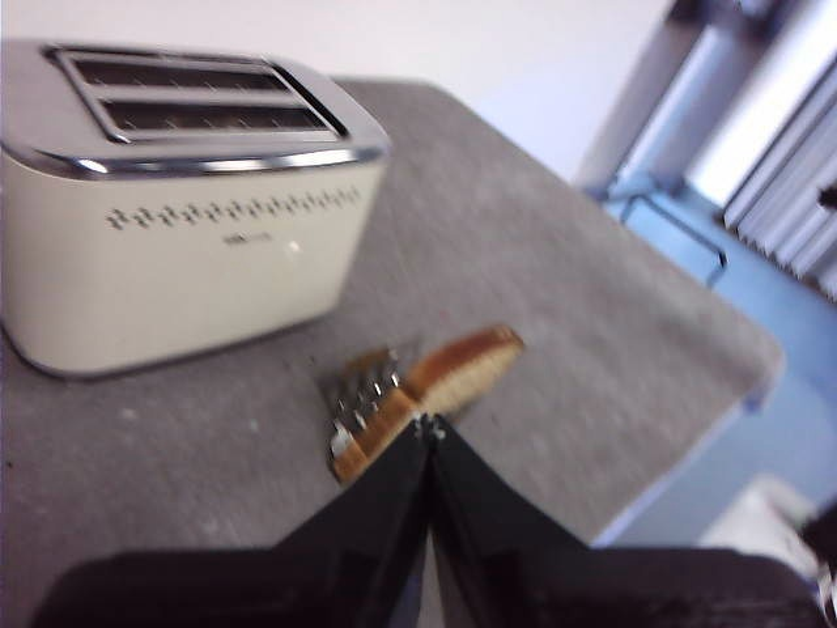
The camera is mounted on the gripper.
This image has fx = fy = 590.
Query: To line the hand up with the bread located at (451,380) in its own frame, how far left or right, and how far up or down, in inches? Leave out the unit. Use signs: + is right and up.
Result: (0.6, -3.5)
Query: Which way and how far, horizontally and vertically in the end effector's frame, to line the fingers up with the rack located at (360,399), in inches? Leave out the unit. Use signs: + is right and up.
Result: (-2.2, -6.4)
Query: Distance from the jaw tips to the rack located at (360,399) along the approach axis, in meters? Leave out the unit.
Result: 0.313
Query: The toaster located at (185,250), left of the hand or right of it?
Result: left
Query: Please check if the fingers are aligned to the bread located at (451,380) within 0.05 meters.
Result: No
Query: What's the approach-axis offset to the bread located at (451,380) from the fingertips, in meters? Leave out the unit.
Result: 0.201
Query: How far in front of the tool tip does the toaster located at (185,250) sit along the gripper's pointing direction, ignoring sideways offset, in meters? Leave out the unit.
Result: 0.239
